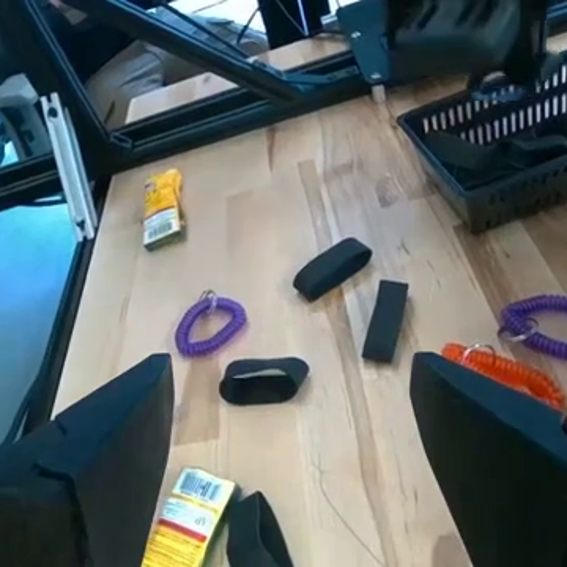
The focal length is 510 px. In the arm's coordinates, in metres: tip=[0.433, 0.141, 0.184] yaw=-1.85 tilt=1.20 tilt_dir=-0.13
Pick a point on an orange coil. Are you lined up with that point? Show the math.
Orange coil: pixel (484, 356)
Going straight down, the gripper lands: below the image
Offset right in the image: about 0.061 m
Offset up in the image: about 0.113 m
Image right, in the arm's axes = (cos(yaw), sin(yaw)) = (cos(-1.85), sin(-1.85)) = (-0.276, -0.961)
Image up, in the arm's axes = (-sin(yaw), cos(yaw)) = (0.961, -0.276)
Move = offset right * image right + offset up * image up = 0.061 * (-0.276, -0.961) + 0.113 * (0.961, -0.276) = (0.092, -0.090) m
Target = tip + move = (0.433, 0.141) + (0.092, -0.090) = (0.525, 0.051) m
Length of the move = sqrt(0.092^2 + (-0.090)^2) = 0.129 m
Lined up (within 0.02 m)? 0.129 >= 0.02, so no
